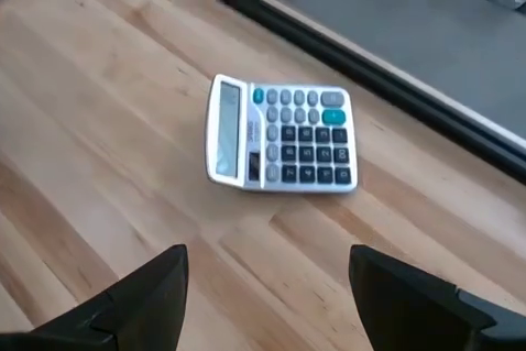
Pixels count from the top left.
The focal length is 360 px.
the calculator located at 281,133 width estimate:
146 mm
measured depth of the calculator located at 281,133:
354 mm
